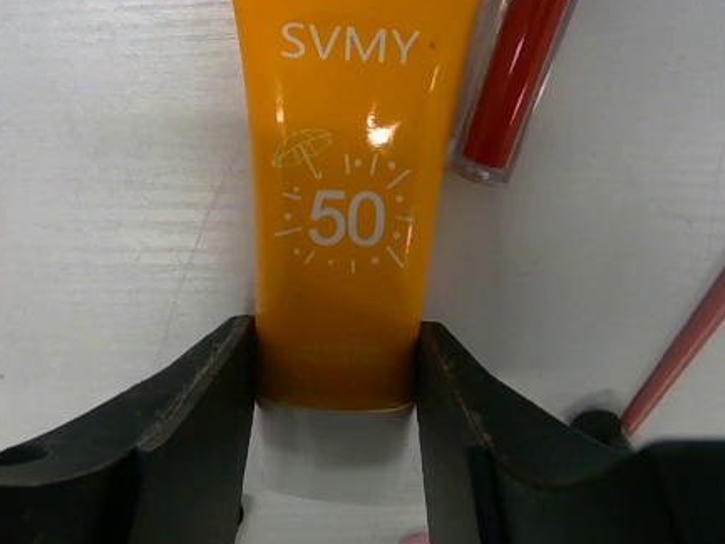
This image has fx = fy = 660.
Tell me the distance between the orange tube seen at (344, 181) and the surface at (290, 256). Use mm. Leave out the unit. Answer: 18
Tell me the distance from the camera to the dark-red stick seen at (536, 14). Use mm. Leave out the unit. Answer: 117
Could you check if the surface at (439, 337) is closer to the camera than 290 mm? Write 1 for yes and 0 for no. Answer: 1
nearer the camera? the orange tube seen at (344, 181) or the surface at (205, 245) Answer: orange tube seen at (344, 181)
